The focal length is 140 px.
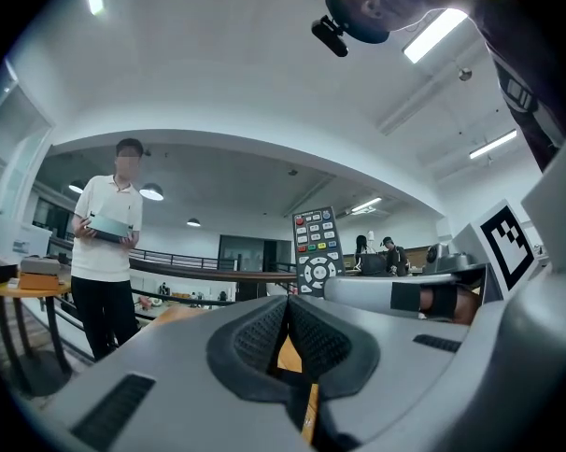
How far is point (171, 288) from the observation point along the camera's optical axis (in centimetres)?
527.6

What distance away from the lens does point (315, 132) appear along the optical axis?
158.5 centimetres

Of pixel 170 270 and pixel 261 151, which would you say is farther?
pixel 261 151

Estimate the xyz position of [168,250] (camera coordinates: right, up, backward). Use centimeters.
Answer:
(-494.9, -105.4, -513.5)

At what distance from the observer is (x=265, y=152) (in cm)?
143.3

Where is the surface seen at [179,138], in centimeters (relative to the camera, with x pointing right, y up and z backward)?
(-108.9, 91.9, -116.4)

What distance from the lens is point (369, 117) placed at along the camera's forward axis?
2.038 m

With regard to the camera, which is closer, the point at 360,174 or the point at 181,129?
the point at 181,129

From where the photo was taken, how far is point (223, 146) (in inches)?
52.22

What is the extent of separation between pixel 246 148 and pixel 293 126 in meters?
0.654

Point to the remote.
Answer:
(316, 251)

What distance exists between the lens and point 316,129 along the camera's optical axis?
1.603 meters

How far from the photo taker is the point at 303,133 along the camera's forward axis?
59.70 inches

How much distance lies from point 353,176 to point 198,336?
208.9cm

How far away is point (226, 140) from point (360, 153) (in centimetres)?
181.2

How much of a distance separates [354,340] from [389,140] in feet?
11.488

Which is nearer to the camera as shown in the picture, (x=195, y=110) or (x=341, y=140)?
(x=195, y=110)

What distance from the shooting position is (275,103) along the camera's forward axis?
152.1 centimetres
